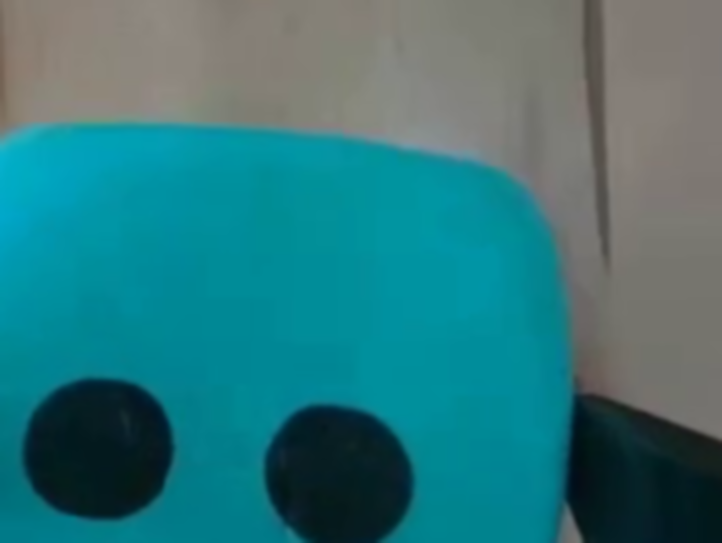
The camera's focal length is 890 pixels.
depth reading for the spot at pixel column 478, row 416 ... 11.0 cm.
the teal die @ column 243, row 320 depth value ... 10.8 cm.
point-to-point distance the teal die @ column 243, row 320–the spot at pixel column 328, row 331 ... 1.0 cm.
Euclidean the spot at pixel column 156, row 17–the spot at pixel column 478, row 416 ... 11.1 cm.
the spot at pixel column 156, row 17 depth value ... 17.7 cm.
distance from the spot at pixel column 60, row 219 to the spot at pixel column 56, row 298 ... 1.0 cm.
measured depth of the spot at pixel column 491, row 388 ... 11.1 cm.
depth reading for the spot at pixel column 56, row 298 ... 10.5 cm.
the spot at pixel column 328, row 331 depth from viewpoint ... 10.9 cm.
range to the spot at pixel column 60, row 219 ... 10.6 cm.
